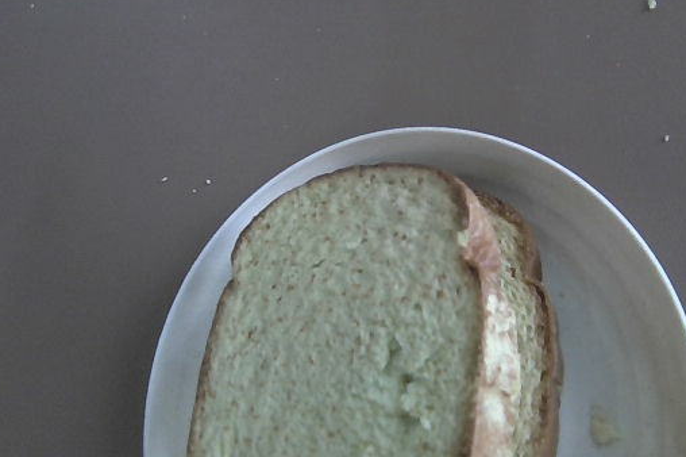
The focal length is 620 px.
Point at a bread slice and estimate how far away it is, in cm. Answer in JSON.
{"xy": [363, 387], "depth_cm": 16.6}
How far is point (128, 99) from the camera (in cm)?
35.3
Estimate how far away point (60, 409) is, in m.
0.307
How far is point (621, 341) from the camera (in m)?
0.208
